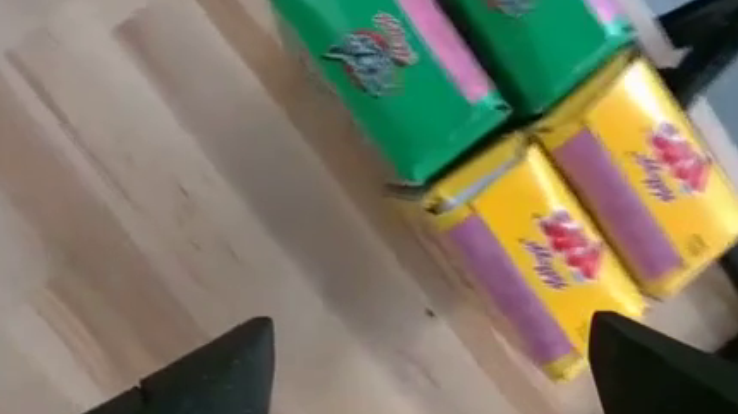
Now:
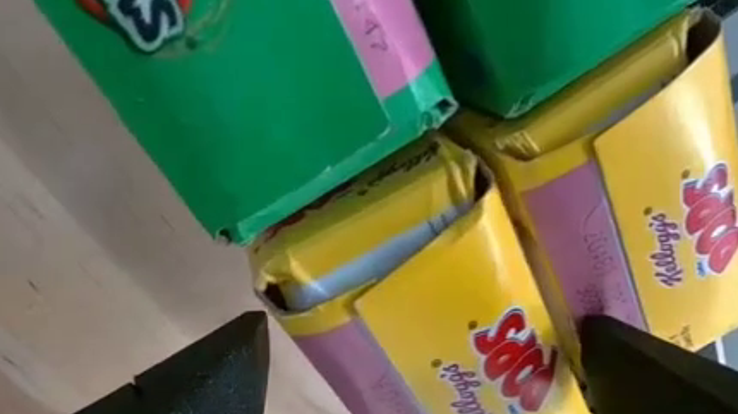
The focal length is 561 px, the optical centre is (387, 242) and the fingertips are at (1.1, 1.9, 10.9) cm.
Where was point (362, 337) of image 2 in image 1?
[478, 223]
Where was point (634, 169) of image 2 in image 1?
[613, 129]
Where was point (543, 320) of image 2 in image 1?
[587, 225]
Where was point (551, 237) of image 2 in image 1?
[581, 177]
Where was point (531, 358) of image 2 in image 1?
[579, 241]
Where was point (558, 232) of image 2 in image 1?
[583, 173]
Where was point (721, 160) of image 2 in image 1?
[669, 121]
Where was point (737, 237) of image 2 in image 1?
[706, 168]
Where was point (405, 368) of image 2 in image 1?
[505, 242]
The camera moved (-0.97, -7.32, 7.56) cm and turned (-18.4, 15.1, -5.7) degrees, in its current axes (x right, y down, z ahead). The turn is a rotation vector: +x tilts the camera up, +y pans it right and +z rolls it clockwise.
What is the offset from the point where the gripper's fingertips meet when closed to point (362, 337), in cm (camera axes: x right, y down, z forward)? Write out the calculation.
Same point in image 1: (478, 223)
Lens distortion: small
With the camera's turn undone = (478, 223) rotated by (18.4, -15.1, 5.7) degrees = (340, 37)
Parallax in y = 37 − 337 = -300 px
Pixels from centre = 37 − 242 = -205 px
Depth = (focal length × move down − pixels from centre × move ahead) ÷ parallax = (561 × (-7.32) − (-205) × 7.56) ÷ (-300) = (-4106.52 − (-1549.8)) ÷ (-300) = -2556.72 ÷ (-300) = 8.5 cm
Right of the camera = (x − centre x) × depth ÷ focal length = (362 − 387) × 8.5 ÷ 561 = -0.4 cm
Down from the camera = (y − centre y) × depth ÷ focal length = (337 − 242) × 8.5 ÷ 561 = 1.4 cm
Offset = (right, down, depth) − fingertips = (-0.4, 1.4, 8.5) − (1.1, 1.9, 10.9) = (-1.5, -0.5, -2.4) cm
Between the fingers? maybe
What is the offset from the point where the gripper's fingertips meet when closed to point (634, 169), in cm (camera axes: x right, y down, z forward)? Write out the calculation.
Same point in image 1: (613, 129)
Lens distortion: small
With the camera's turn undone = (613, 129) rotated by (18.4, -15.1, 5.7) degrees = (489, -45)
Parallax in y = -45 − 169 = -214 px
Pixels from centre = -45 − 242 = -287 px
Depth = (focal length × move down − pixels from centre × move ahead) ÷ parallax = (561 × (-7.32) − (-287) × 7.56) ÷ (-214) = (-4106.52 − (-2169.72)) ÷ (-214) = -1936.8 ÷ (-214) = 9.1 cm
Right of the camera = (x − centre x) × depth ÷ focal length = (634 − 387) × 9.1 ÷ 561 = 4.0 cm
Down from the camera = (y − centre y) × depth ÷ focal length = (169 − 242) × 9.1 ÷ 561 = -1.2 cm
Offset = (right, down, depth) − fingertips = (4.0, -1.2, 9.1) − (1.1, 1.9, 10.9) = (2.9, -3.1, -1.8) cm
Between the fingers? no
